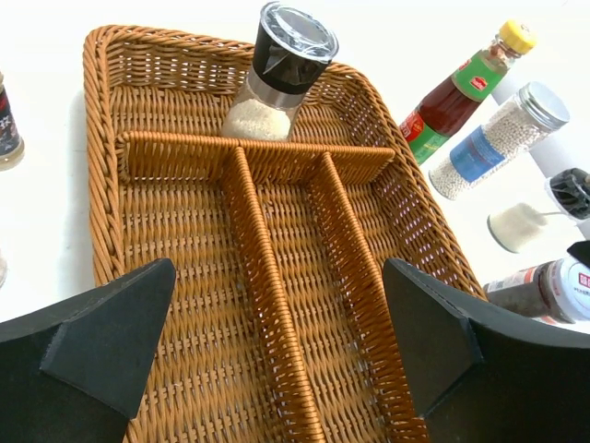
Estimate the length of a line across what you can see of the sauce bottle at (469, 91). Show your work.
Physical size ≈ 4.0 cm
Edge pixels: (452, 73), (480, 103)
Size in pixels = sqrt((480 - 452)^2 + (103 - 73)^2) = 41 px
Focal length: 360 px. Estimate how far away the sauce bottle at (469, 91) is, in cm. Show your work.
Distance = focal length * physical size / size in pixels = 360 * 4.0 / 41 = 35.1 cm
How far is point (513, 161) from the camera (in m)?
0.595
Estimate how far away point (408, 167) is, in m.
0.360
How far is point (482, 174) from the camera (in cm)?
42.6
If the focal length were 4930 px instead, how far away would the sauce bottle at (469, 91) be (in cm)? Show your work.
Distance = focal length * physical size / size in pixels = 4930 * 4.0 / 41 = 481.0 cm
